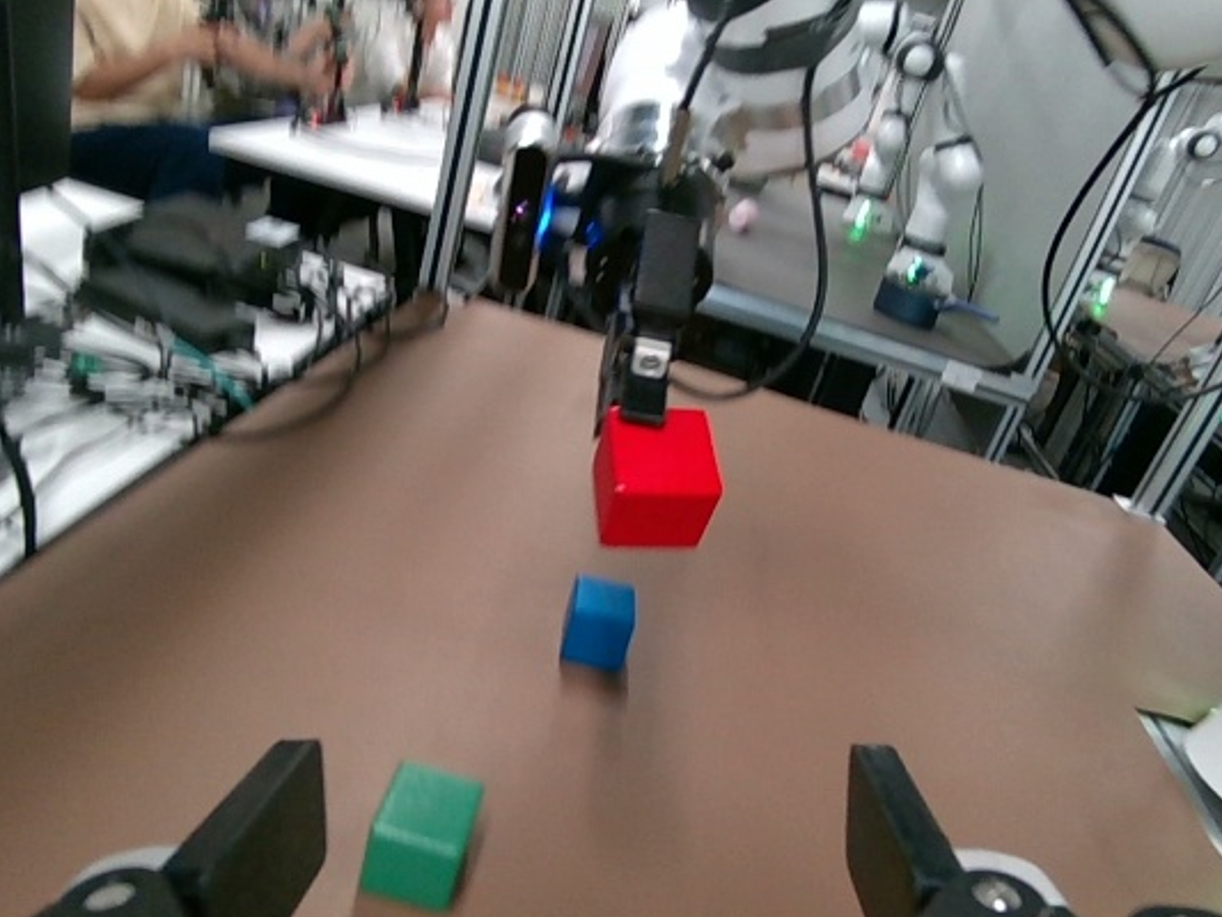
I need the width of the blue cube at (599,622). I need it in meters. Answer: 0.052 meters
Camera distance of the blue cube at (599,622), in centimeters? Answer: 69.3 centimeters
